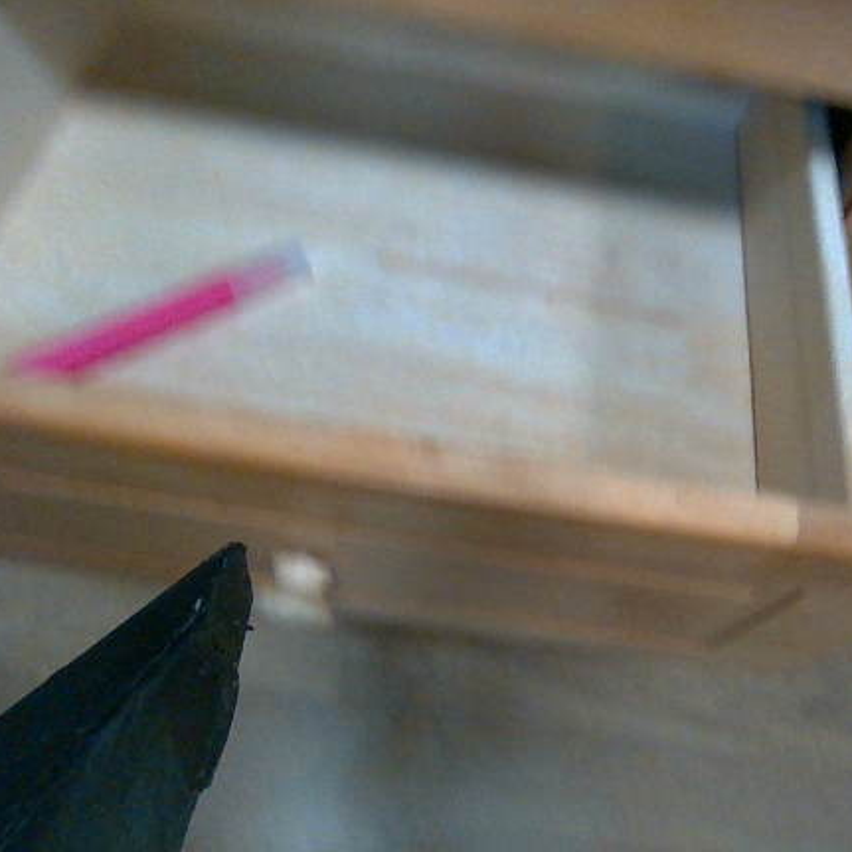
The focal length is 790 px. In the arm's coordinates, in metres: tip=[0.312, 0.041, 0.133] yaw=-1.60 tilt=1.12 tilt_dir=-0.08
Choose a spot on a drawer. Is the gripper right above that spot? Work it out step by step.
Drawer: pixel (556, 402)
Where the gripper would land: (456, 775)
Offset right in the picture ≈ 0.035 m
Offset up in the picture ≈ 0.137 m
Picture right, in the arm's axes = (cos(yaw), sin(yaw)) = (cos(-1.60), sin(-1.60)) = (-0.029, -1.000)
Picture up, in the arm's axes = (-sin(yaw), cos(yaw)) = (1.000, -0.029)
Move = offset right × picture right + offset up × picture up = 0.035 × (-0.029, -1.000) + 0.137 × (1.000, -0.029) = (0.136, -0.039) m
Goal = tip + move = (0.312, 0.041) + (0.136, -0.039) = (0.448, 0.002) m
Distance to move = √(0.136² + (-0.039)²) = 0.141 m
Lined up (within 0.02 m)? 0.141 ≥ 0.02, so no
